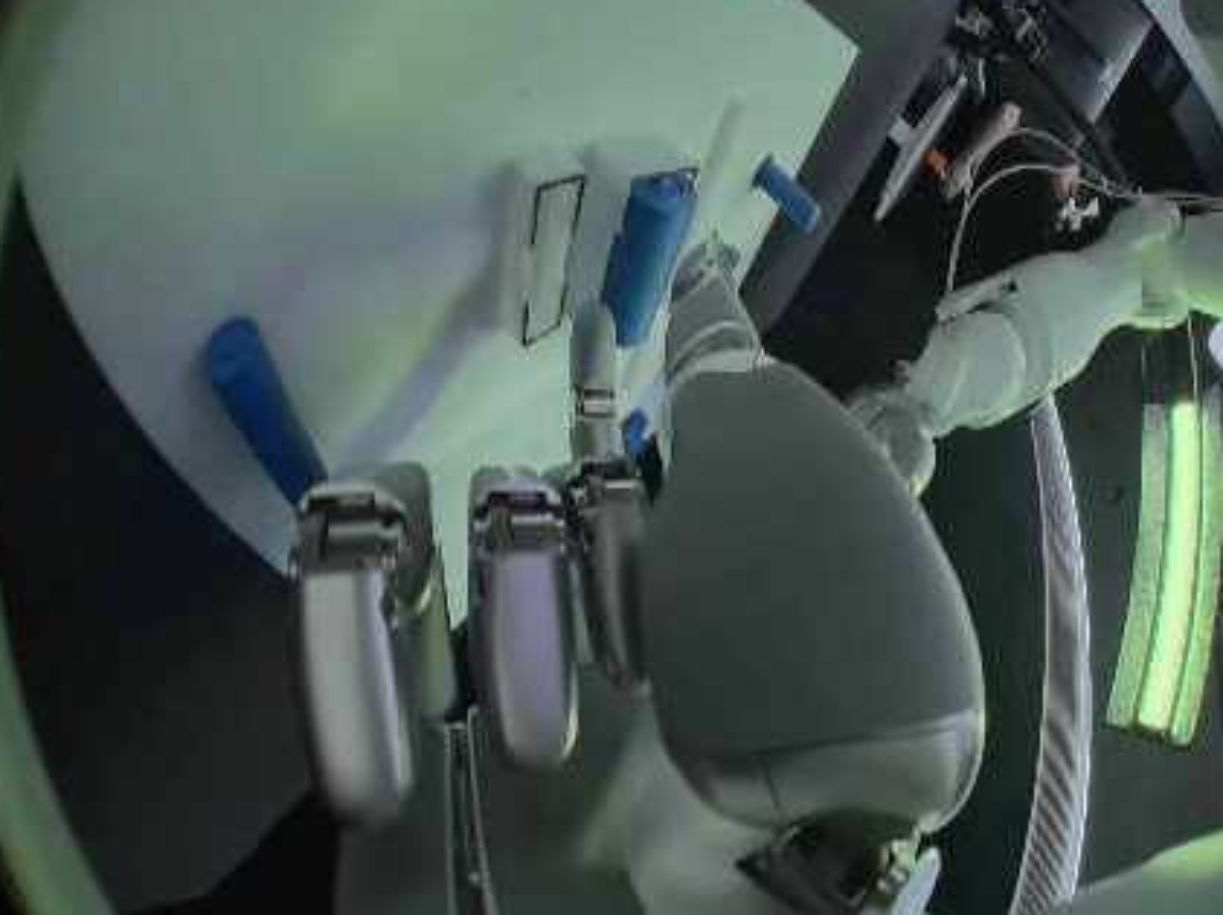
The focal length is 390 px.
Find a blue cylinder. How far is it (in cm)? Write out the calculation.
Pixel: (785, 190)
Edges: (761, 169), (815, 222)
Span in pixels = √((815 - 761)² + (222 - 169)²) = 76 px
True span ≈ 4.2 cm
Depth = focal length · true span / span in pixels = 390 · 4.2 / 76 = 21.6 cm
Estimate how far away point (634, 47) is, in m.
0.10
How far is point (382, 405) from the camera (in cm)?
11.1
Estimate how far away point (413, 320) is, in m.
0.10
